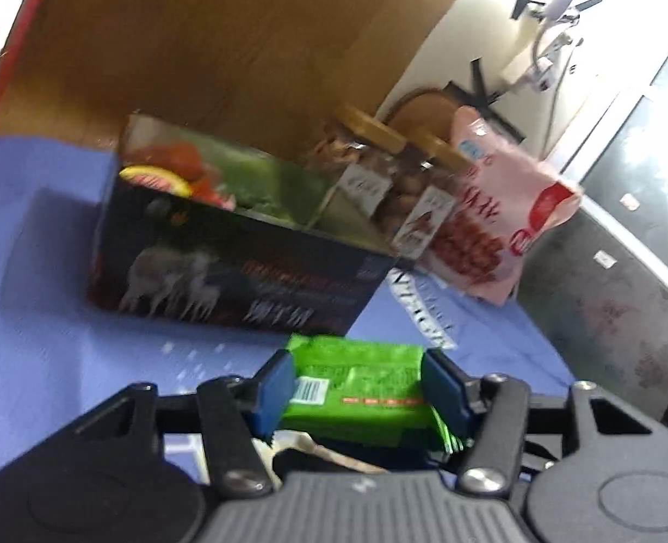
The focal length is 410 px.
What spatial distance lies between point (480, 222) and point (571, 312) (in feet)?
0.978

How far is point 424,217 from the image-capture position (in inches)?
18.97

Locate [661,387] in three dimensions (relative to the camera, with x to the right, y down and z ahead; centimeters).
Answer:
(54.2, 19.9, 49.4)

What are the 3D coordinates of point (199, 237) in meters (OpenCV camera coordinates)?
(-0.072, -0.018, 0.209)

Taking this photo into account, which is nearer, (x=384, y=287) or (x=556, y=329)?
(x=384, y=287)

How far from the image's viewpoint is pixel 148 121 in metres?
0.263

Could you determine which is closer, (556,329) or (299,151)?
(299,151)

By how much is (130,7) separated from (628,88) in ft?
2.693

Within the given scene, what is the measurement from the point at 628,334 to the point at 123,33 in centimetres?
82.3

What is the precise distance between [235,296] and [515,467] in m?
0.206

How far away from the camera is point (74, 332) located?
181 mm

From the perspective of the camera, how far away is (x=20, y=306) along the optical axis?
0.167 m

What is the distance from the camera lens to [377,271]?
0.949ft

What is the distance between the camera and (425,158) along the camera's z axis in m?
0.454

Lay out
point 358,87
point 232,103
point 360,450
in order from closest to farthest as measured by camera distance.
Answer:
point 360,450
point 232,103
point 358,87

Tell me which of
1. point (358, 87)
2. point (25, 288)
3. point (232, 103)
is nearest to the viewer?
point (25, 288)

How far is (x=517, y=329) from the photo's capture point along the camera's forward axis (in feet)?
1.854

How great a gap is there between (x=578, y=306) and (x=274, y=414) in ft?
2.298

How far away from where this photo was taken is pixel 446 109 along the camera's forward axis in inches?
19.84

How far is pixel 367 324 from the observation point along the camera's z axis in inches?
14.31

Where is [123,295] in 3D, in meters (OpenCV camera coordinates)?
(-0.120, 0.014, 0.208)

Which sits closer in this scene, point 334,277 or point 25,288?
point 25,288

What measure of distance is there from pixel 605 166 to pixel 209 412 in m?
0.790
